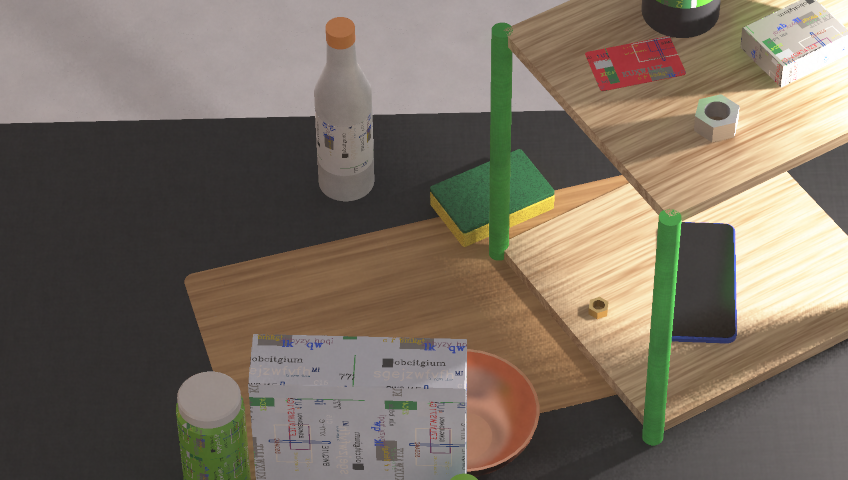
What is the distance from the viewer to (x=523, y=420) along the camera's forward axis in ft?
9.83

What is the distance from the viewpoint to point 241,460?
290.7cm

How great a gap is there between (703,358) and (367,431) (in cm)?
45.5

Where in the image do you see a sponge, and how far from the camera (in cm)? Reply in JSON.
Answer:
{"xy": [472, 198], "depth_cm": 318.3}

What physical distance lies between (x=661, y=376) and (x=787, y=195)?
36.9 cm

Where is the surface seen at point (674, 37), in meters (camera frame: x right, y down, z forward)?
(0.242, -0.196, 2.914)

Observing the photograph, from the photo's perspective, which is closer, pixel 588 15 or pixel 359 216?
pixel 588 15

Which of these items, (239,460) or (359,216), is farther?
(359,216)

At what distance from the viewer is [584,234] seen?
3.17 meters

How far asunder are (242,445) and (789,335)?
0.58 m

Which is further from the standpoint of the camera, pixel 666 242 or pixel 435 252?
pixel 435 252

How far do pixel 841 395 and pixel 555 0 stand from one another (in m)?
1.52

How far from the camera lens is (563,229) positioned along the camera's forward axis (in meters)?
3.17

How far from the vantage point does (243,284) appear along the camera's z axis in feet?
10.31

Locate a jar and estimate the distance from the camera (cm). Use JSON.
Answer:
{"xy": [212, 428], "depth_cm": 285.2}

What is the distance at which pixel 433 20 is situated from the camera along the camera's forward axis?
4.43 metres

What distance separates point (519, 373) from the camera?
300.2 centimetres

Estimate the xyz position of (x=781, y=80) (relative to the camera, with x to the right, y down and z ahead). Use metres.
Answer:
(0.339, -0.151, 2.860)

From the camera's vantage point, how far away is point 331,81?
10.182 ft
